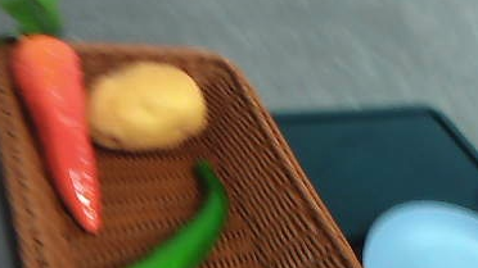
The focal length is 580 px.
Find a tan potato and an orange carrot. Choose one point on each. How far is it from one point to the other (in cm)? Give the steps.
Tan potato: pixel (145, 104), depth ≈ 42.0 cm
Orange carrot: pixel (61, 121), depth ≈ 38.7 cm
Gap in the image plane ≈ 5.0 cm
Depth gap = 42.0 − 38.7 = 3.3 cm
Straight-line distance = √(gap in the image plane² + depth gap²) = √(5.0² + 3.3²) = 6.0 cm
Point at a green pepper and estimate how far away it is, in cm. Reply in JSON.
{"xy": [170, 259], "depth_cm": 36.5}
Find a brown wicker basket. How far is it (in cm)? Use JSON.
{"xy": [291, 210], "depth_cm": 42.2}
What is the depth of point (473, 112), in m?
0.723
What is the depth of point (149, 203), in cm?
42.9
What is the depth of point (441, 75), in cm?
76.1
